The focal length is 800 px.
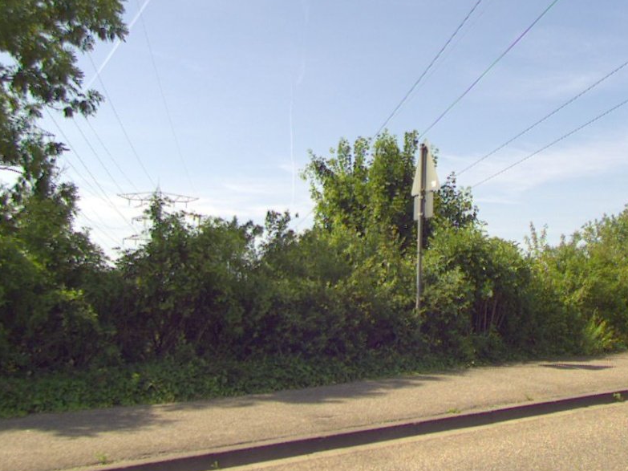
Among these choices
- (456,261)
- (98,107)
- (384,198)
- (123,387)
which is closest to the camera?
(123,387)

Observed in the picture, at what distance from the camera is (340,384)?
919 cm

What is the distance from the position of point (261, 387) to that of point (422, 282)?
3.66 metres

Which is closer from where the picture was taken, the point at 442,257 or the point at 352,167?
the point at 442,257

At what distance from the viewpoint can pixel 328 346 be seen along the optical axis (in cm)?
964

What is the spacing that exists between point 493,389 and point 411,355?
197cm

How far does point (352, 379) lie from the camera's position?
9.44 m

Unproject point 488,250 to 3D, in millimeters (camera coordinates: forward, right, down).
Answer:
(12153, 2662, 228)

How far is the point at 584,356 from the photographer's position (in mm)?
12443

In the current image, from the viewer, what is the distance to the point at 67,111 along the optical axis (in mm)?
12877

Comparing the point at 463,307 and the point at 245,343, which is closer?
the point at 245,343

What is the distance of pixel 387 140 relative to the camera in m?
23.2

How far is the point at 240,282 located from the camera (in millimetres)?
9394

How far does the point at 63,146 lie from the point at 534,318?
26.9 ft

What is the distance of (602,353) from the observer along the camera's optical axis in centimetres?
1289

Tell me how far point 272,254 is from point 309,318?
1.21 metres

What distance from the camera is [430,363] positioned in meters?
10.7

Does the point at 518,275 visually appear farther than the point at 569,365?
Yes

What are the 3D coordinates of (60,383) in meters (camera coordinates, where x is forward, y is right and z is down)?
(7.57, -2.43, 1.36)

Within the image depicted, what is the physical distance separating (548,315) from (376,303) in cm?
388

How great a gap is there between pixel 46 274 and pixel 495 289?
6449 mm

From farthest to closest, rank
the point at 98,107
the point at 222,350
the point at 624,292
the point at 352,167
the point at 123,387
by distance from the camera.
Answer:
1. the point at 352,167
2. the point at 624,292
3. the point at 98,107
4. the point at 222,350
5. the point at 123,387

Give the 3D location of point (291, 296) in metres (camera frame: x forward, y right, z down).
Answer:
(9.27, -0.27, 0.69)
